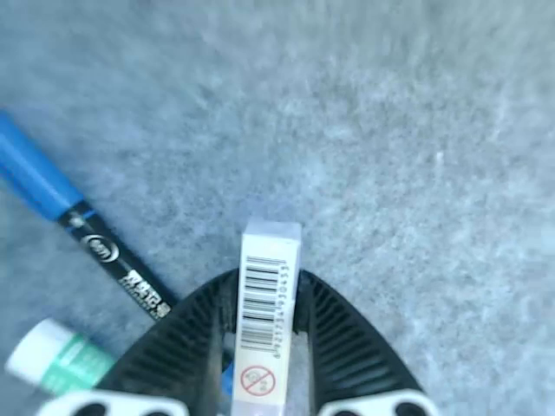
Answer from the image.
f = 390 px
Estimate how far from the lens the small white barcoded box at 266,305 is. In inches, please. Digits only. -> 4.5
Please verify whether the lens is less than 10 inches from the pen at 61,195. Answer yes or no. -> yes
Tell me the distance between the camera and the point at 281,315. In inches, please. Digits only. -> 4.6
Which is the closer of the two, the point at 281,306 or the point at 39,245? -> point at 281,306
